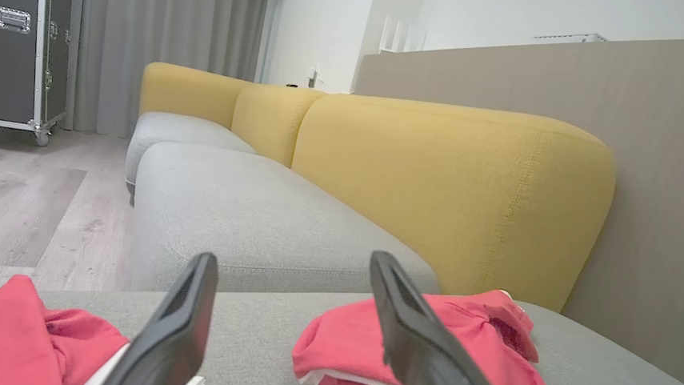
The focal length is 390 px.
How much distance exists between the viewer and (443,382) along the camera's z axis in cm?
6.6

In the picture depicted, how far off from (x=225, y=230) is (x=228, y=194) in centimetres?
20.6

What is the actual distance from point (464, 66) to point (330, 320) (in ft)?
4.089

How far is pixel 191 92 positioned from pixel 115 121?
3.346ft

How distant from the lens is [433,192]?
929 millimetres

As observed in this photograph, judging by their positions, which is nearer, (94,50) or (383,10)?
(383,10)

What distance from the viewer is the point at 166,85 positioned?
2.497 metres

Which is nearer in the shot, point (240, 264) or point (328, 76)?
point (240, 264)

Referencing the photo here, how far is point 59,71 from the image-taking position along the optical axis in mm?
2408

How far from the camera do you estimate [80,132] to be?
113.19 inches

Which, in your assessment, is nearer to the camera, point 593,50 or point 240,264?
point 240,264

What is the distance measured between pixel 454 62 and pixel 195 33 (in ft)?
8.435

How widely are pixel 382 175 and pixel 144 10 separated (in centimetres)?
288.8

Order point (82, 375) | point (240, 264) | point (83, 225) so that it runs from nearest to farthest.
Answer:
point (82, 375) → point (240, 264) → point (83, 225)

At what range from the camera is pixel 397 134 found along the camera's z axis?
3.581 feet

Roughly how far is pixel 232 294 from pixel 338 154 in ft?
3.131

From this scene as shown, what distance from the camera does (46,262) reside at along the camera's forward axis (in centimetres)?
100.1

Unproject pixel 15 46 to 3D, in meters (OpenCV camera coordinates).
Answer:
(-1.673, -0.764, 1.858)

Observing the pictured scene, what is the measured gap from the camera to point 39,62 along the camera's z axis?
1.928 meters

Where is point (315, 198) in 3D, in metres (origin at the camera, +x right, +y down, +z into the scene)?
(-0.071, 0.016, 1.047)

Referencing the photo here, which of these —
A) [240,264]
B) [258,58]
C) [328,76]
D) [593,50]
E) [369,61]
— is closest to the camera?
[240,264]

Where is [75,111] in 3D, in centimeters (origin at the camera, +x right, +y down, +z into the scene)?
(-211.8, -65.9, 293.3)

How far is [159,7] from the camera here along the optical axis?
3069 millimetres
